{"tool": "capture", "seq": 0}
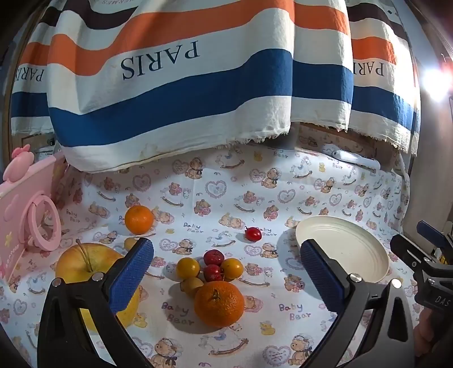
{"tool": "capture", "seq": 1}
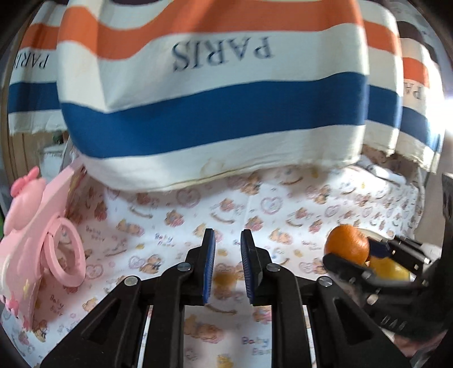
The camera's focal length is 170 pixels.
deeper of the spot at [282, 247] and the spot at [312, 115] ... spot at [282, 247]
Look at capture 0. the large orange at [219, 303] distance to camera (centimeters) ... 13
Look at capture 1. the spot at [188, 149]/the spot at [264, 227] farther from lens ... spot at [264, 227]
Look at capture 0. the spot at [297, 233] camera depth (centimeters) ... 26
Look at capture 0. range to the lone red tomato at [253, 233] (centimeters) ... 27
